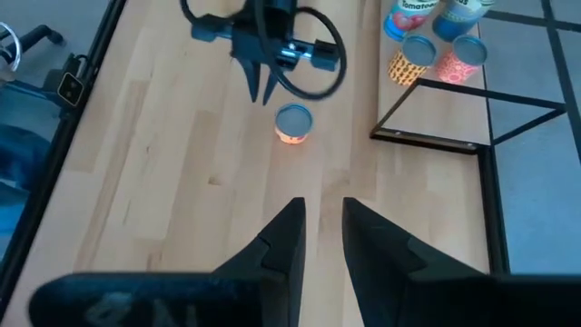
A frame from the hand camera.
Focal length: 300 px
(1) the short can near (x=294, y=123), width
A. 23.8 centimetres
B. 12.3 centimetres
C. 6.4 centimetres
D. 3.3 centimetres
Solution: C. 6.4 centimetres
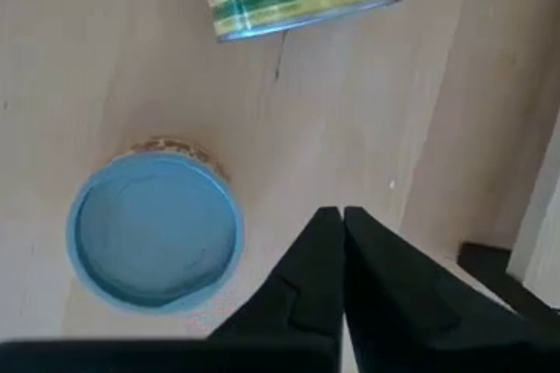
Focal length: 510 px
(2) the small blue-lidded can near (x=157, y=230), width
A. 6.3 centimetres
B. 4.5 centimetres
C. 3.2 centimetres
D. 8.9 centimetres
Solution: A. 6.3 centimetres
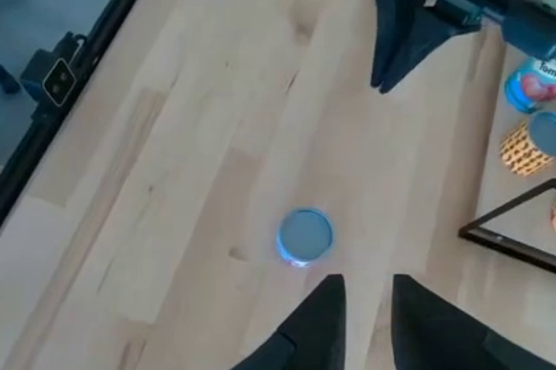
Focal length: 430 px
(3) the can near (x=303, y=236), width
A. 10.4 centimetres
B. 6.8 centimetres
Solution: B. 6.8 centimetres
